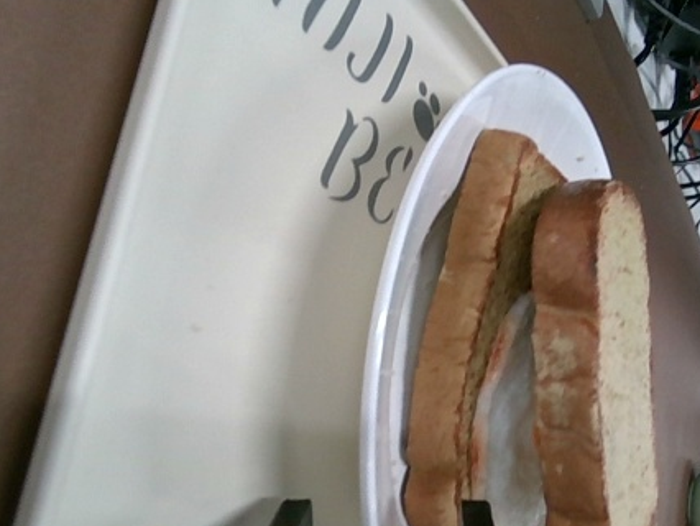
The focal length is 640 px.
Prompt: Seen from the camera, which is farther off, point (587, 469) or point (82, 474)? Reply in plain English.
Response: It would be point (587, 469).

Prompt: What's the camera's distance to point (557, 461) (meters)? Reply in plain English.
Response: About 0.173 m.

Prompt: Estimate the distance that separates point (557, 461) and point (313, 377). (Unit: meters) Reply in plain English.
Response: 0.073 m

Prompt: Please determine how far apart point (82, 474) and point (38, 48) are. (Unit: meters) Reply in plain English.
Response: Looks like 0.078 m.

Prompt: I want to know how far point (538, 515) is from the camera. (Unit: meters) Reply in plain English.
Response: Depth: 0.210 m.

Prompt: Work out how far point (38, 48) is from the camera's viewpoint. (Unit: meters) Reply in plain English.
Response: Approximately 0.121 m.

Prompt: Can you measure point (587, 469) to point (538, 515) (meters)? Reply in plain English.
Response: Just about 0.051 m.

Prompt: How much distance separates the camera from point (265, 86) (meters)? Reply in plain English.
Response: 0.160 m.

